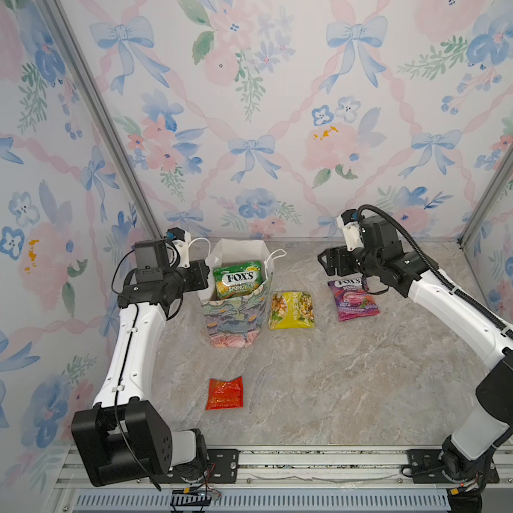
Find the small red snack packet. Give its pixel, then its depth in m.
(221, 394), 0.847 m
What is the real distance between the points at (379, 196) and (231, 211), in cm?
53.3
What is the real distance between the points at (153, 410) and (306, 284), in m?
0.731
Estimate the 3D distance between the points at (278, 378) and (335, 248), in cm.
41.1
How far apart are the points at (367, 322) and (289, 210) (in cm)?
48.5
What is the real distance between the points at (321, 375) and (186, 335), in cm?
42.7
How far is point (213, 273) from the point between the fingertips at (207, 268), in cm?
2.4
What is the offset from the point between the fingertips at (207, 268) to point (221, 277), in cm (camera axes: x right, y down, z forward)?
2.9, 2.3, 2.4
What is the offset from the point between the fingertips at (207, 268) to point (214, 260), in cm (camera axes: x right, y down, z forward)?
0.4, -2.2, 5.1
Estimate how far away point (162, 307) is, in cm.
55.4
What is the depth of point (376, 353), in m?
0.944
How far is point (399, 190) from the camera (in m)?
1.104
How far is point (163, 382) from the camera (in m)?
0.887
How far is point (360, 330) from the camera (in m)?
0.991
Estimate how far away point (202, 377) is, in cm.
89.3
